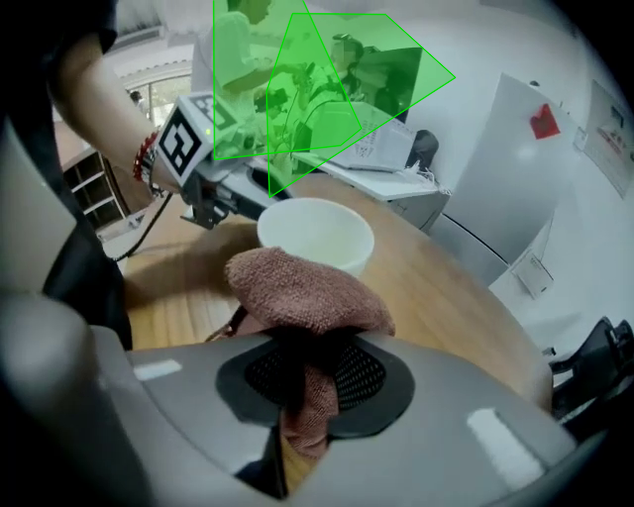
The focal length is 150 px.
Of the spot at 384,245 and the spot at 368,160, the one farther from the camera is the spot at 368,160.
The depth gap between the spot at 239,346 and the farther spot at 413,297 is 0.135 m.
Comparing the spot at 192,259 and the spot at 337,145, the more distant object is the spot at 337,145.
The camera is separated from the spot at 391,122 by 0.474 m.
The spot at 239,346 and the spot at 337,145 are 0.696 m apart.
